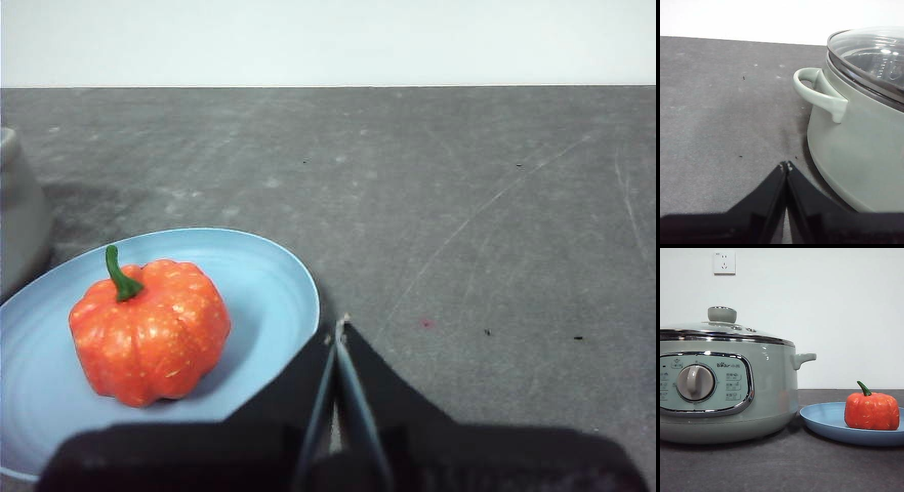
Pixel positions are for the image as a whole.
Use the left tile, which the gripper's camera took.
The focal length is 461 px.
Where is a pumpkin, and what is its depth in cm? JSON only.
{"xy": [150, 330], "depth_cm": 22.7}
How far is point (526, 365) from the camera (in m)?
0.27
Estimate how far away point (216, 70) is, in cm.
76.3
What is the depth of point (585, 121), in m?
0.56
